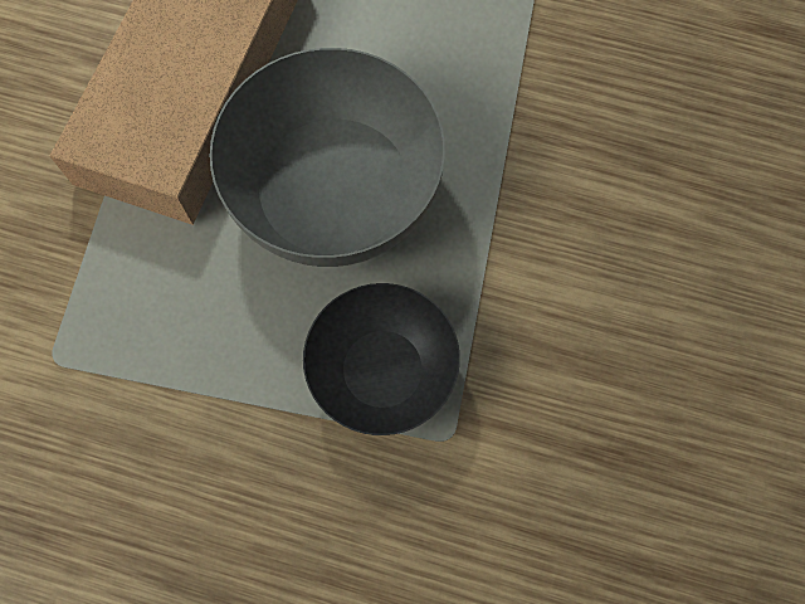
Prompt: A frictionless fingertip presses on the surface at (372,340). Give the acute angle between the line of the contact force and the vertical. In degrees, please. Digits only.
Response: 1

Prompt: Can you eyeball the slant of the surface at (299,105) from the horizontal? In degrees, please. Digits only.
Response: 55

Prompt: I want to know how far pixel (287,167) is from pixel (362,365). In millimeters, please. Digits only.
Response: 155

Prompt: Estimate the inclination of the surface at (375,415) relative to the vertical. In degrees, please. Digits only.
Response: 50

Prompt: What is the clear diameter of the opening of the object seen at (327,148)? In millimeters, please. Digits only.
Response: 151

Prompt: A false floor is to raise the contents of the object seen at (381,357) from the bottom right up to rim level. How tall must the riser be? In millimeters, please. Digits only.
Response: 30

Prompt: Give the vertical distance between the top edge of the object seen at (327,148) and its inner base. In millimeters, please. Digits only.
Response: 54

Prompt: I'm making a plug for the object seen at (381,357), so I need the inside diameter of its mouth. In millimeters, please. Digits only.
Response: 98

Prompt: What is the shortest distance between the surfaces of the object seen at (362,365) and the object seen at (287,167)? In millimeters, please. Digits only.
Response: 15

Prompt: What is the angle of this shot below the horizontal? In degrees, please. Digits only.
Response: 71

